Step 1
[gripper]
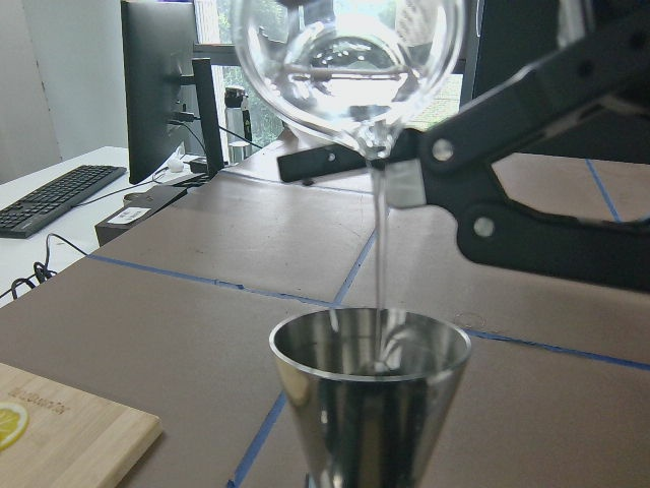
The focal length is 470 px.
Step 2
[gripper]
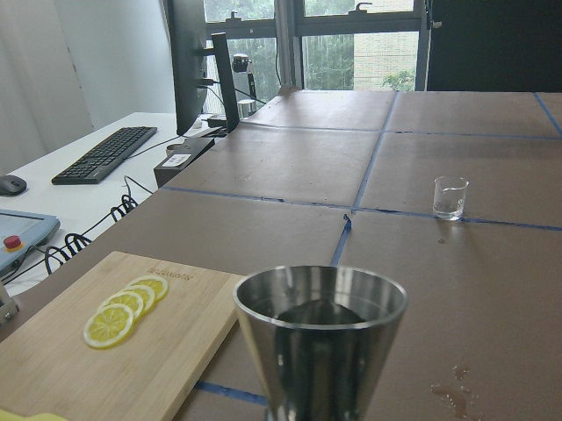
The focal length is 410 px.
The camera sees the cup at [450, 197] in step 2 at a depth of 649 millimetres.
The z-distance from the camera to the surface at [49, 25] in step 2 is 2021 millimetres.
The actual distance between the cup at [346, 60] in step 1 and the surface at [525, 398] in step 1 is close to 419 millimetres.
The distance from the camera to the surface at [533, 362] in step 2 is 415 millimetres.
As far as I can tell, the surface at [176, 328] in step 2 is 468 millimetres from the camera.
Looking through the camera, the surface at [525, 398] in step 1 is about 467 millimetres away.
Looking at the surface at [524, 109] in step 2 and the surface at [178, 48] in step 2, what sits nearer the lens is the surface at [178, 48] in step 2.
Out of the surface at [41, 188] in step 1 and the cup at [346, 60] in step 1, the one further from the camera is the surface at [41, 188] in step 1.
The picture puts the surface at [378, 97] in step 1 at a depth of 160 millimetres.
